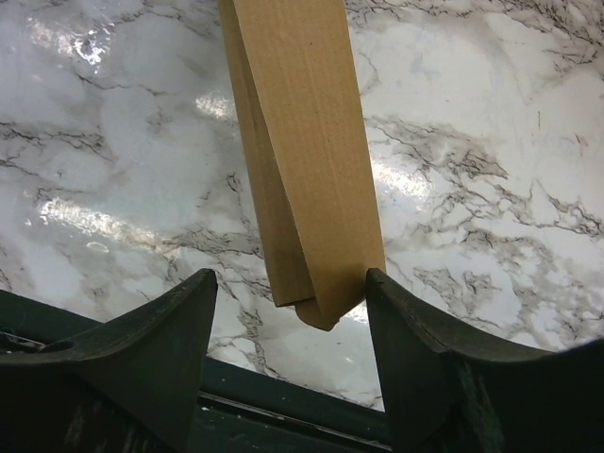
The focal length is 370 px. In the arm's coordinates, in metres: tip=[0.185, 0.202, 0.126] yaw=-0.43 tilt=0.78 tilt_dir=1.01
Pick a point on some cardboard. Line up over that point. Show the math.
Cardboard: at (288, 46)
Spot straight below the gripper: (288, 274)
Offset right in the picture ≈ 0.001 m
Offset up in the picture ≈ 0.093 m
Picture right, in the arm's axes = (cos(yaw), sin(yaw)) = (cos(-0.43), sin(-0.43)) = (0.909, -0.417)
Picture up, in the arm's axes = (-sin(yaw), cos(yaw)) = (0.417, 0.909)
Move = offset right · picture right + offset up · picture up = 0.001 · (0.909, -0.417) + 0.093 · (0.417, 0.909) = (0.040, 0.084) m
Target = tip + move = (0.185, 0.202) + (0.040, 0.084) = (0.225, 0.286) m
Length of the move = √(0.040² + 0.084²) = 0.093 m
Already lined up (within 0.02 m)? 0.093 ≥ 0.02, so no
